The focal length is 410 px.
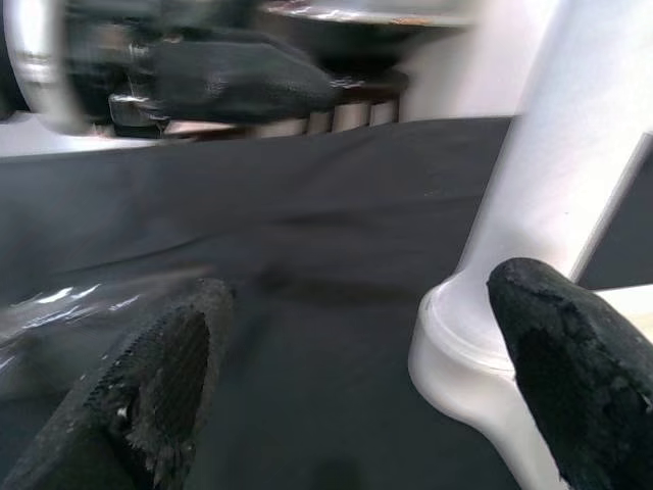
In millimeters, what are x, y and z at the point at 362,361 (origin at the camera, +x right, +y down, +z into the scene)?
(22, 72, 247)

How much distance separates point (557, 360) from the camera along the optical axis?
75 mm

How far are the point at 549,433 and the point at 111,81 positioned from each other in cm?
17.0

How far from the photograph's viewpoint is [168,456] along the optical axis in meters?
0.07

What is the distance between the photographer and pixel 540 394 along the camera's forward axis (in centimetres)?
8.1

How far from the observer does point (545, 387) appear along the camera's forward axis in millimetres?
79

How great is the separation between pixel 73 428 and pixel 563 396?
0.08m

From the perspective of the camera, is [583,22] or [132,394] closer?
[132,394]

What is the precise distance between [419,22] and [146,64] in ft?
2.84

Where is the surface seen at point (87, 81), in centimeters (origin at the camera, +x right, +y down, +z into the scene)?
(-8.8, -5.9, 15.2)

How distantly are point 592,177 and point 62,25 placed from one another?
0.635 feet

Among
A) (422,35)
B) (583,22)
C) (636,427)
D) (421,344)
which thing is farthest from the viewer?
(422,35)

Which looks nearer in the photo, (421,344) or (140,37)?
(140,37)

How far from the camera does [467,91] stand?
873mm

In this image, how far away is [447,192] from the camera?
0.41 meters

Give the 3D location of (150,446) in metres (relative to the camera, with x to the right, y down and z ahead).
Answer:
(-0.028, 0.033, 0.066)

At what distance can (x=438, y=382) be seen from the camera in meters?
0.21

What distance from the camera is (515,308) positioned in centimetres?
8.9

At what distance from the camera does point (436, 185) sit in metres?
0.42

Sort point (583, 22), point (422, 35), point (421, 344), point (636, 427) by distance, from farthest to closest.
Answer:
point (422, 35)
point (421, 344)
point (583, 22)
point (636, 427)

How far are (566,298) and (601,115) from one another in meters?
0.09

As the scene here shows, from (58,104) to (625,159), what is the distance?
20.8cm

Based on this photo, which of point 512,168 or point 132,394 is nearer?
point 132,394
